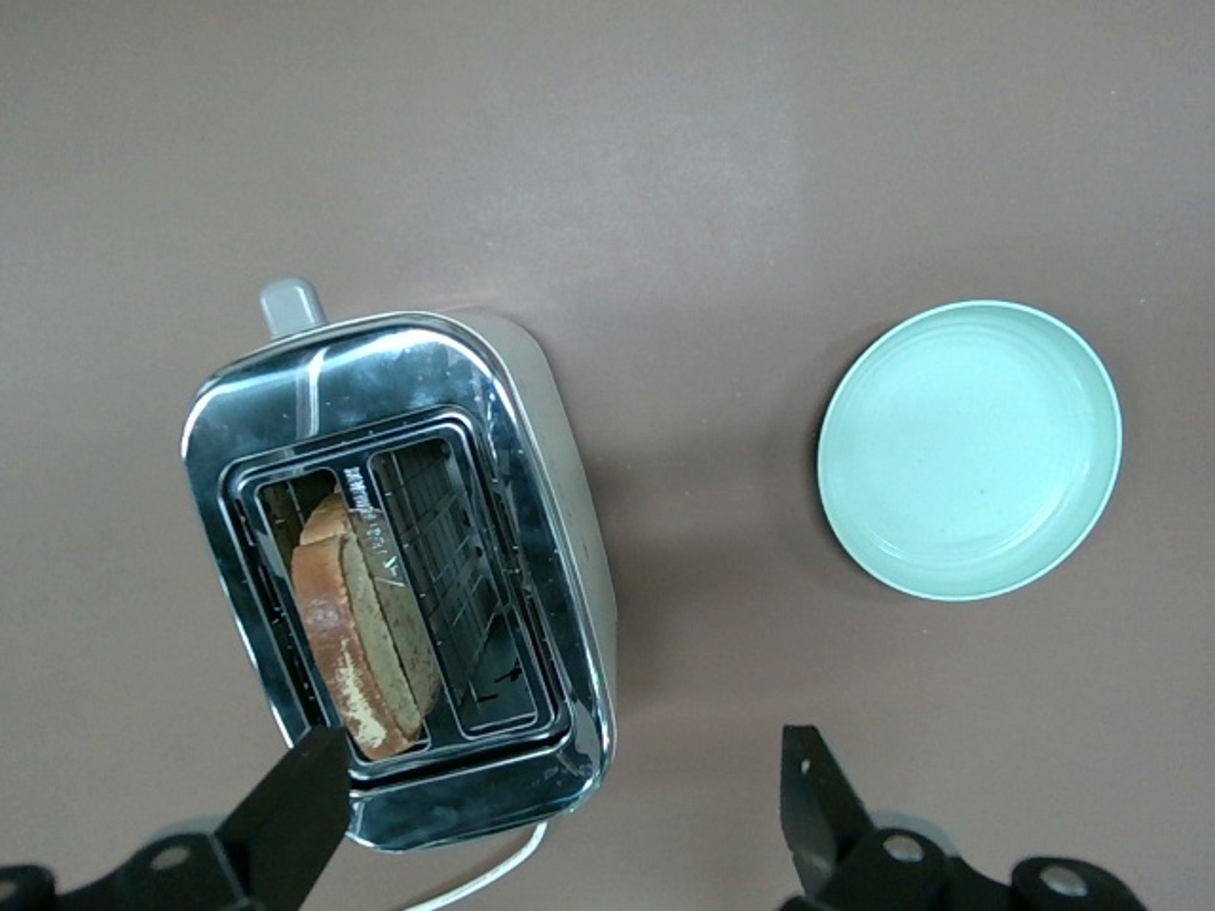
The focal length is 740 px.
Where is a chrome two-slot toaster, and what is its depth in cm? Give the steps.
Pixel: (424, 418)
Edge pixels: (339, 323), (496, 829)
Apparent size = √((496 − 339)² + (829 − 323)²) = 530 px
Real size ≈ 24.3 cm
Depth = focal length × real size / apparent size = 740 × 24.3 / 530 = 33.9 cm
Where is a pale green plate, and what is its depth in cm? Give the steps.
Pixel: (972, 437)
Edge pixels: (819, 450), (1121, 450)
Apparent size = 1121 − 819 = 302 px
Real size ≈ 19.8 cm
Depth = focal length × real size / apparent size = 740 × 19.8 / 302 = 48.5 cm
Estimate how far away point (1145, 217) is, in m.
0.469
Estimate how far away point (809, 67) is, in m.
0.451
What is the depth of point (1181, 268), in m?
0.475
